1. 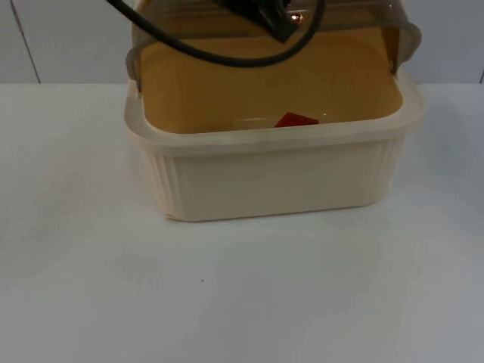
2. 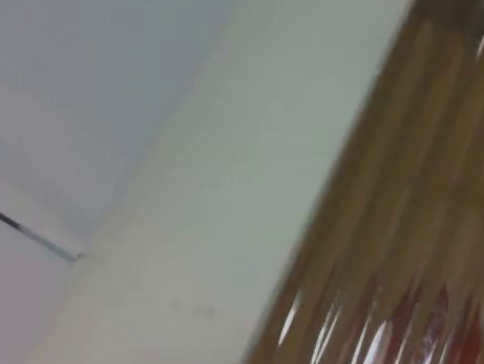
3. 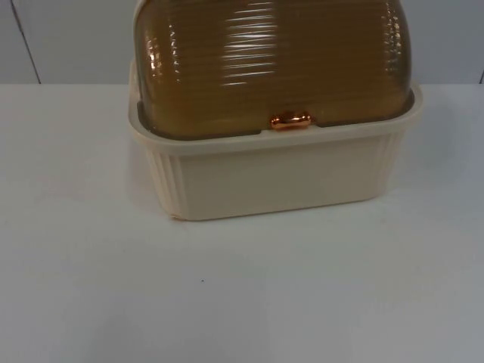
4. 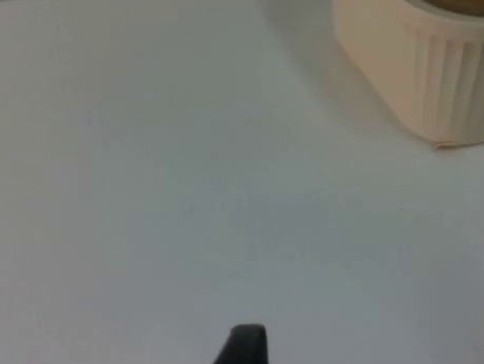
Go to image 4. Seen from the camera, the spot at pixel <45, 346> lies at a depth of 0.434m.
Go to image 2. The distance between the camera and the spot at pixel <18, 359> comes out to 0.418m.
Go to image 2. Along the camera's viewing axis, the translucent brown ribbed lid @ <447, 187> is 0.384m out.
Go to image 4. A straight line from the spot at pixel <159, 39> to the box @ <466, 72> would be 0.331m long.
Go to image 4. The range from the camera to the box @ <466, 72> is 0.443m.
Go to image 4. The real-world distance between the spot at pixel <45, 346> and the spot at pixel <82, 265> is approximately 0.065m.
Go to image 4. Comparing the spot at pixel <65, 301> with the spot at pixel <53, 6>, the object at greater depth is the spot at pixel <53, 6>.
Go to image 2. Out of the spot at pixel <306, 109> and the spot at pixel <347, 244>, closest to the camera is the spot at pixel <347, 244>.
